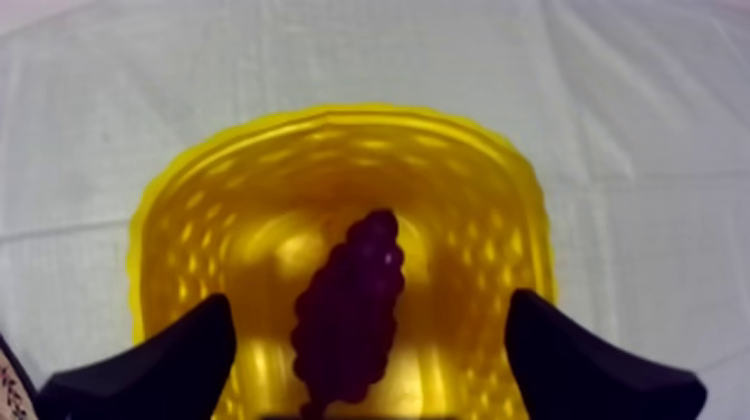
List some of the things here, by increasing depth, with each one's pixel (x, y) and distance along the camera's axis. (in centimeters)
1. yellow plastic basket: [248, 213], 24.8 cm
2. white tablecloth: [632, 117], 31.2 cm

